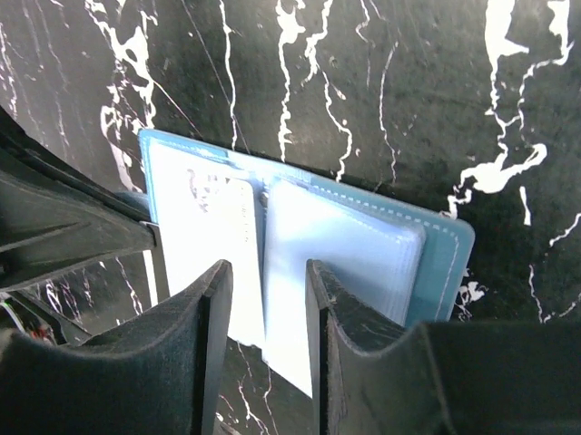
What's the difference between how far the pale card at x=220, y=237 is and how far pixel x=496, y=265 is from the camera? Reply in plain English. 2.3 inches more distance.
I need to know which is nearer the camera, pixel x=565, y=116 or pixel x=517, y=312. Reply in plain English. Pretty sure it's pixel x=565, y=116.
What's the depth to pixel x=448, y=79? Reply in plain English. Close to 4.3 inches.
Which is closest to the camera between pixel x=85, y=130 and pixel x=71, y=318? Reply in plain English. Pixel x=85, y=130.
